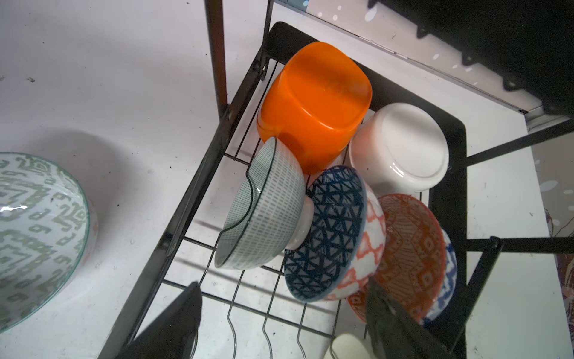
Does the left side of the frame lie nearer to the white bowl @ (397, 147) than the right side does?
no
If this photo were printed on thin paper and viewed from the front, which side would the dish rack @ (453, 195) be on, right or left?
right
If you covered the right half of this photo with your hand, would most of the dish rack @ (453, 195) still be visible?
no
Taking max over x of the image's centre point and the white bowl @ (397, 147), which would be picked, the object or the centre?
the object
